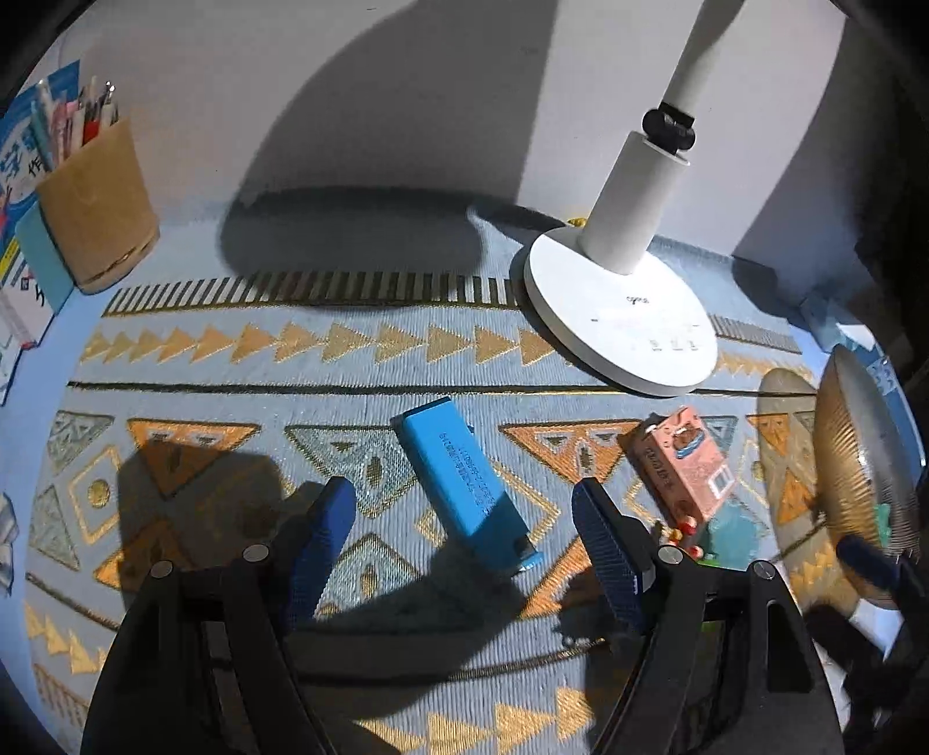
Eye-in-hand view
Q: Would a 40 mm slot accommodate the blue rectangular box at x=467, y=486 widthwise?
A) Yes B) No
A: A)
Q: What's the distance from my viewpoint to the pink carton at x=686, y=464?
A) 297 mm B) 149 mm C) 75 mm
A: B)
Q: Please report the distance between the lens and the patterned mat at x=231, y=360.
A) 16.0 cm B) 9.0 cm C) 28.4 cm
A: A)
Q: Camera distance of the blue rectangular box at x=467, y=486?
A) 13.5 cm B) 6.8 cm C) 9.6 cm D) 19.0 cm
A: A)
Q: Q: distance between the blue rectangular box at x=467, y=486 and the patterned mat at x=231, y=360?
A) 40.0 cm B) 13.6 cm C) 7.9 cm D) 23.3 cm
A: B)
